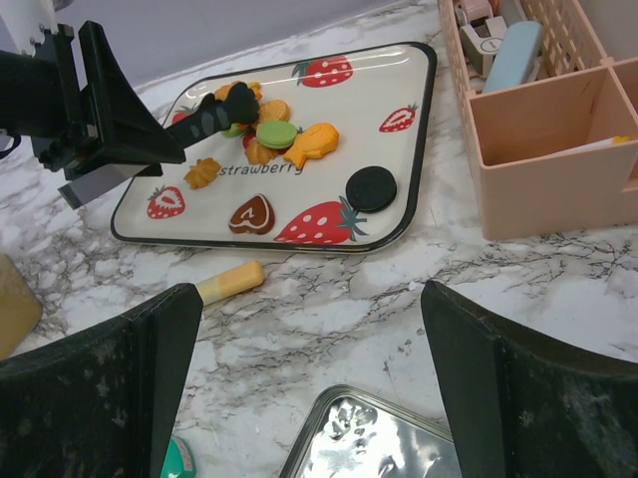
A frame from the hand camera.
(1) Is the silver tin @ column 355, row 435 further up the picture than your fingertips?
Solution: no
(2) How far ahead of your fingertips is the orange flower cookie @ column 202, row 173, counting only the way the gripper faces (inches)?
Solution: about 10.6 inches
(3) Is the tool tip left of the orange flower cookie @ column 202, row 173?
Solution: no
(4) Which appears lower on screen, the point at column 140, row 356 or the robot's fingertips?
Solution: the point at column 140, row 356
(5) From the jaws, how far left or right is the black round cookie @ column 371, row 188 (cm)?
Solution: right: 5.0 centimetres
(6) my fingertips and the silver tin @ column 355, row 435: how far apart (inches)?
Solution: about 6.4 inches
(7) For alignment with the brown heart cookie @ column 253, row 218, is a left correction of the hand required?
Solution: yes
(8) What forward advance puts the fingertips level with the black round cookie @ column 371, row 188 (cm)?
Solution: about 17.8 centimetres
